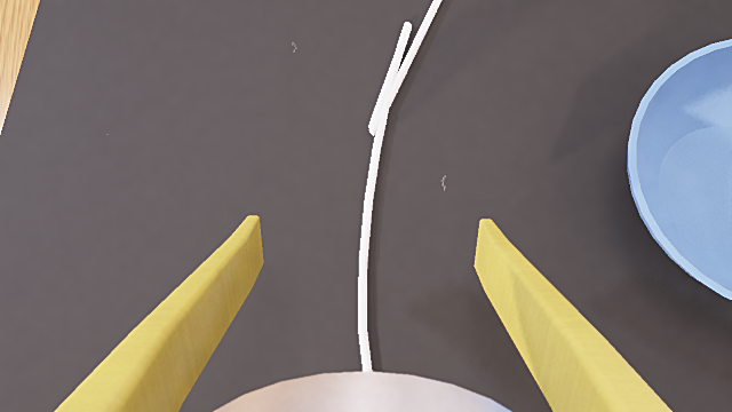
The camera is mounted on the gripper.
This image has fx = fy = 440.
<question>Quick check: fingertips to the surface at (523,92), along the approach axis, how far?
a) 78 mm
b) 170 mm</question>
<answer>a</answer>
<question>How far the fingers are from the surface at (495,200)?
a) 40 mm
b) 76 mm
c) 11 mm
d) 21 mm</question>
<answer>b</answer>
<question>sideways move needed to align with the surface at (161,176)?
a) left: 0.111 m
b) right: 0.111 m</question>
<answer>a</answer>
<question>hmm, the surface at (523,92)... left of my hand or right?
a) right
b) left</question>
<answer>a</answer>
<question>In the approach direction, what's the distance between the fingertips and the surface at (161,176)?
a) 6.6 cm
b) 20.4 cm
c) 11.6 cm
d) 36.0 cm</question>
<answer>a</answer>
